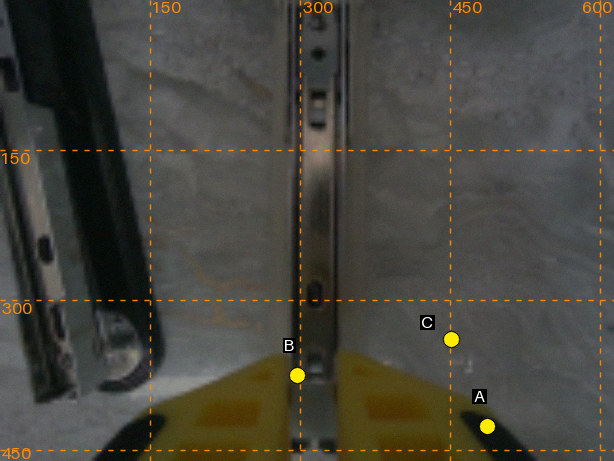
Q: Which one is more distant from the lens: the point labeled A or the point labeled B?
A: It would be the point labeled B.
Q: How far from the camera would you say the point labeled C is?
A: Somewhere near 14.2 centimetres.
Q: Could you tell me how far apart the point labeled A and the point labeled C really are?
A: It comes to 8.7 centimetres.
